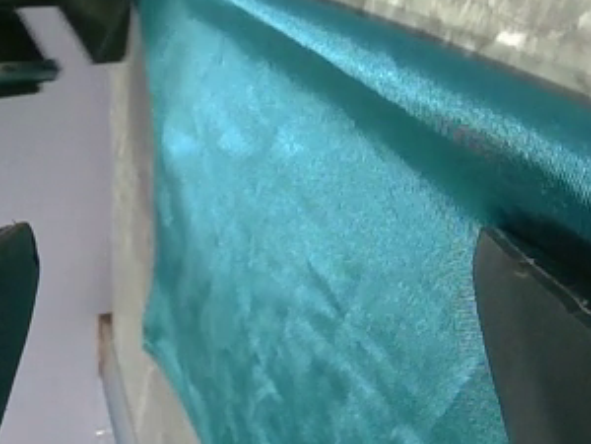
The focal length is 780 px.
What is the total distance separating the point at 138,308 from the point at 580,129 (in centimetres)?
48.4

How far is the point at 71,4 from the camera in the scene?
0.416m

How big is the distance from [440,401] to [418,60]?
3.00 inches

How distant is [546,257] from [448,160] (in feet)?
0.124

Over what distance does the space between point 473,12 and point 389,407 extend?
0.336 ft

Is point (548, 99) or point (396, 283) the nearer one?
point (548, 99)

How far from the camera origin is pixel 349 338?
22.0 centimetres

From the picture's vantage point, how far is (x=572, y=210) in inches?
4.79

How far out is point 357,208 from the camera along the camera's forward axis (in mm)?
206

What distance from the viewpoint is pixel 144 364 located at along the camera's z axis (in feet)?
1.860

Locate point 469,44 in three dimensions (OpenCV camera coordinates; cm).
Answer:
(3.5, -3.6, 15.5)

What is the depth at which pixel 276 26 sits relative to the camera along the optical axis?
234 mm

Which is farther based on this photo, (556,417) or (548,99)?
(548,99)

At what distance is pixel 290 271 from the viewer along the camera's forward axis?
0.258 m

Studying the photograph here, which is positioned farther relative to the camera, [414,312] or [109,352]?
[109,352]

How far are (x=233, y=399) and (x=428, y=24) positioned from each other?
21.2 cm

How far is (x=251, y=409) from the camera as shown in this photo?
314mm

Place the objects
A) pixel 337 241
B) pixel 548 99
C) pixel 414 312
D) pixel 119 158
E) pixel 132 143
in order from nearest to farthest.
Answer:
pixel 548 99 → pixel 414 312 → pixel 337 241 → pixel 132 143 → pixel 119 158

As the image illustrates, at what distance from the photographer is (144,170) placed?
0.491 meters

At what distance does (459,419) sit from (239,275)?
15.3 cm

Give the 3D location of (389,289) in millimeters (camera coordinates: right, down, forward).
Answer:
(23, 16, 196)

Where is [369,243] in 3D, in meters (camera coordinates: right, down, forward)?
(0.019, 0.005, 0.203)

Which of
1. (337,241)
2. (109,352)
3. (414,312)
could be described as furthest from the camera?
(109,352)
